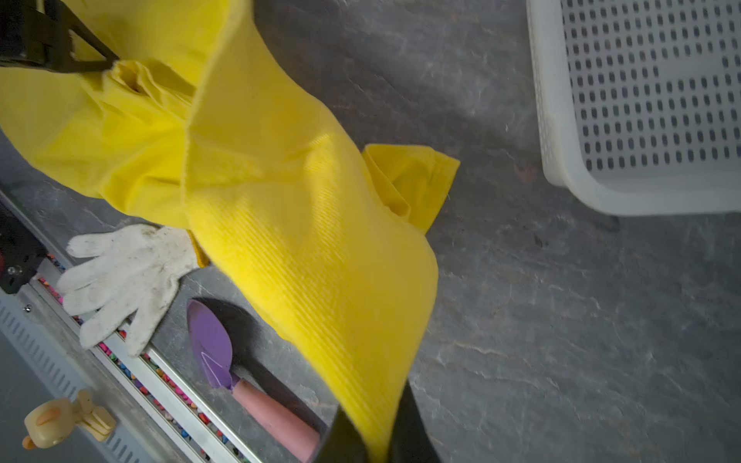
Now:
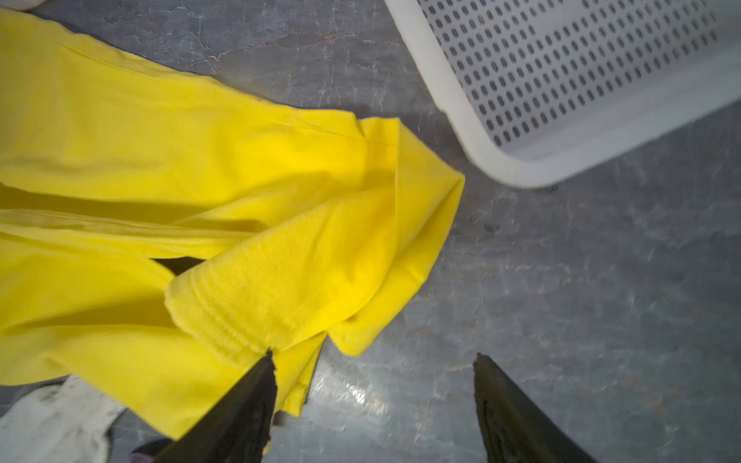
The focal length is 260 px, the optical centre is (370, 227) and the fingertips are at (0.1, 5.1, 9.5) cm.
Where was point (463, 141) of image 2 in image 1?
[557, 151]
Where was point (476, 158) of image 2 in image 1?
[565, 171]
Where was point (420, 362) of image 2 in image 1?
[435, 327]
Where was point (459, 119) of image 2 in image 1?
[561, 130]
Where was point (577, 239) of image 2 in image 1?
[619, 283]
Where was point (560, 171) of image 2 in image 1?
[635, 210]
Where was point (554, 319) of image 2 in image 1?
[568, 342]
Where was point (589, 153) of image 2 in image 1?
[668, 204]
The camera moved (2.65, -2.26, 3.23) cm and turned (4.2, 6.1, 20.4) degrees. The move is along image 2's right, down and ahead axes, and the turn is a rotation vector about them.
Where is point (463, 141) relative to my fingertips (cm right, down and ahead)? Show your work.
In image 1: (557, 151)
Lens distortion: small, but non-square pixels can throw off triangulation
Estimated depth: about 15.0 cm
Right of the camera: about 5.4 cm
Down from the camera: about -4.6 cm
Offset = (right, down, depth) - fingertips = (5.4, -4.6, 15.0) - (0.1, 5.1, 9.5) = (5.3, -9.7, 5.5) cm
Between the fingers? no
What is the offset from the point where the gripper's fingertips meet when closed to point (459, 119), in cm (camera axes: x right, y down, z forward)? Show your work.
In image 1: (561, 130)
Lens distortion: small, but non-square pixels can throw off triangulation
Estimated depth: about 15.1 cm
Right of the camera: about 5.2 cm
Down from the camera: about -5.9 cm
Offset = (right, down, depth) - fingertips = (5.2, -5.9, 15.1) - (0.1, 5.1, 9.5) = (5.1, -11.0, 5.6) cm
Between the fingers? no
